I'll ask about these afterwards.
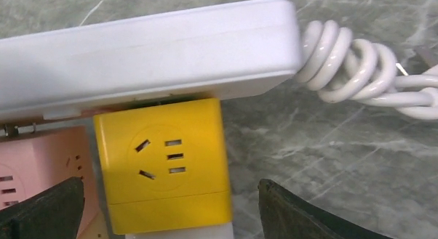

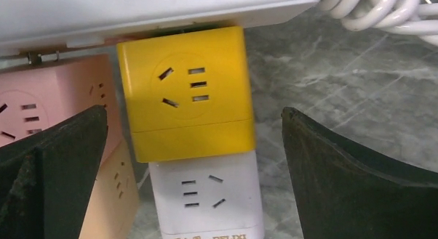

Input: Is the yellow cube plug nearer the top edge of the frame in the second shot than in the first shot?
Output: Yes
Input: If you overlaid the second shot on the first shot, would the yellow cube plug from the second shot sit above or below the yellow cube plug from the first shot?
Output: Above
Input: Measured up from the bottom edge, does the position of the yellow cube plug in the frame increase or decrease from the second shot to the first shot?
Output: Decrease
